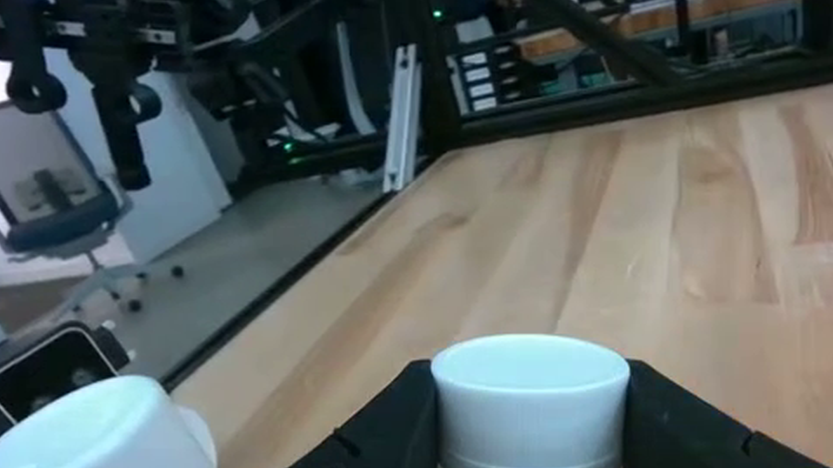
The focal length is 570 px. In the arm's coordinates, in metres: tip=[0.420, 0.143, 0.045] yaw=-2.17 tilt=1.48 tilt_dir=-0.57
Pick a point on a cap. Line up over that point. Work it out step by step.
Cap: pixel (529, 395)
Spot straight below the gripper: (537, 395)
Offset right in the image ~ 0.001 m
Offset up in the image ~ -0.017 m
Image right, in the arm's axes = (cos(yaw), sin(yaw)) = (cos(-2.17), sin(-2.17)) = (-0.564, -0.826)
Image up, in the arm's axes = (-sin(yaw), cos(yaw)) = (0.826, -0.564)
Move = offset right * image right + offset up * image up = 0.001 * (-0.564, -0.826) + (-0.017) * (0.826, -0.564) = (-0.015, 0.009) m
New position = tip + move = (0.420, 0.143) + (-0.015, 0.009) = (0.405, 0.152) m
Distance to move = sqrt((-0.015)**2 + 0.009**2) = 0.017 m
Lined up before the move (within 0.02 m)? 0.017 < 0.02, so yes
